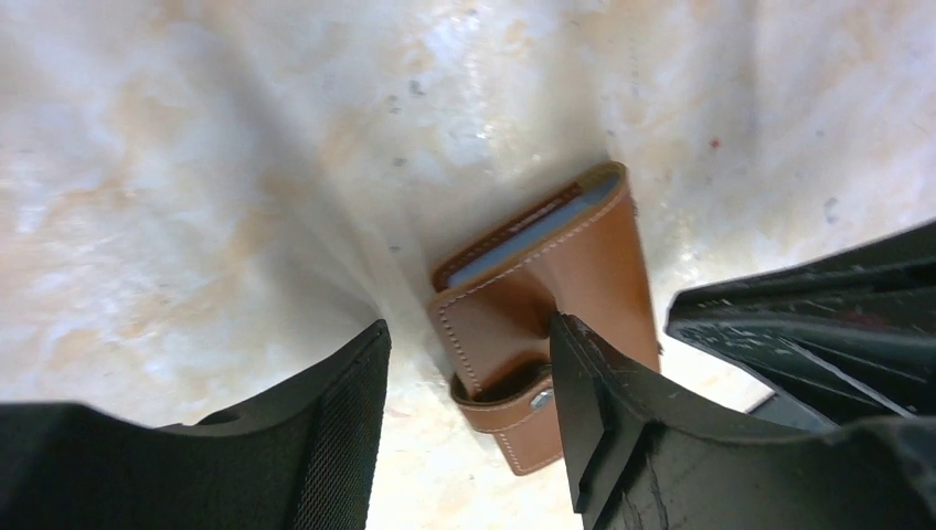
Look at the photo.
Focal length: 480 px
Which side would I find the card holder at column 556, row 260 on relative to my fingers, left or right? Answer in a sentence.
Horizontally, the card holder is offset from the gripper to the right.

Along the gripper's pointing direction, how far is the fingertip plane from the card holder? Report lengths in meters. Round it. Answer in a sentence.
Depth-wise, along the approach, the card holder lies in front of the fingers by 0.01 m.

